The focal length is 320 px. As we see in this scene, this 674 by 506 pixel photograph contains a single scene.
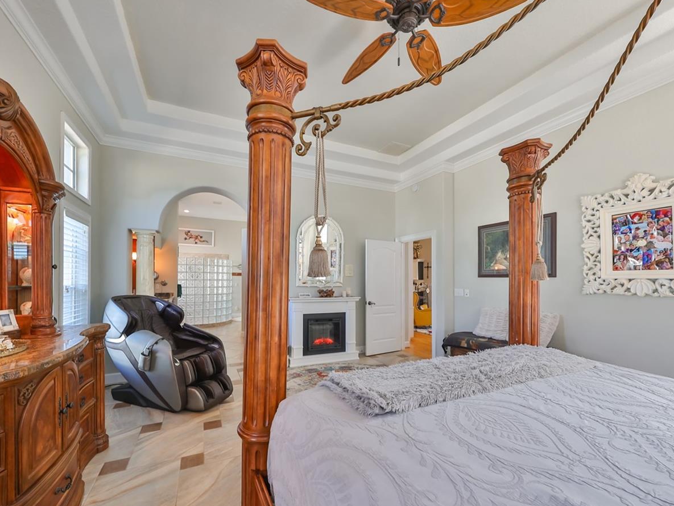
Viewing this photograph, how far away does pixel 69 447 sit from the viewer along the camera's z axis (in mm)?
1578

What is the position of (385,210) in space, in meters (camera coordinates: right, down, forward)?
(0.83, -0.72, 5.78)

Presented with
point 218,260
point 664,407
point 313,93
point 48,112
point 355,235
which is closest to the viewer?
point 664,407

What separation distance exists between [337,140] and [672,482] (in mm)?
4564

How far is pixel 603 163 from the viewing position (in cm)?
334

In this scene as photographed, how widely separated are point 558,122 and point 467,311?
8.10 feet

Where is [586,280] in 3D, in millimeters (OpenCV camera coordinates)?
(2489, 290, 3347)

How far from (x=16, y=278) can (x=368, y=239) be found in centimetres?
433

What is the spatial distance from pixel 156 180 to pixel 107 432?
2896mm

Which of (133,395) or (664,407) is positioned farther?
(133,395)

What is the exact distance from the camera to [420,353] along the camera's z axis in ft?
17.6

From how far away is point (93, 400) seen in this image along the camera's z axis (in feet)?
6.96

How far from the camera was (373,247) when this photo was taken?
5.32 metres

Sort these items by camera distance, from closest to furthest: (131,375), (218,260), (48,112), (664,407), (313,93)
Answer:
(664,407) < (48,112) < (131,375) < (313,93) < (218,260)

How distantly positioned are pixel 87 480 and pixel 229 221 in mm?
7574

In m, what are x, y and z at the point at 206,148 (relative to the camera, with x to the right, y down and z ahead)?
(-1.71, -1.34, 4.19)

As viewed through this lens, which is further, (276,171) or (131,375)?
(131,375)

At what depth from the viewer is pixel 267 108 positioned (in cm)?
121

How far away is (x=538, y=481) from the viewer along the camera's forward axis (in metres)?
0.61

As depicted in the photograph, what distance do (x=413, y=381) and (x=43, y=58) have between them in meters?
3.27

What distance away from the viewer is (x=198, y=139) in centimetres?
408

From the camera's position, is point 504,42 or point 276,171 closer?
point 276,171

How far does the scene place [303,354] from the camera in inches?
184
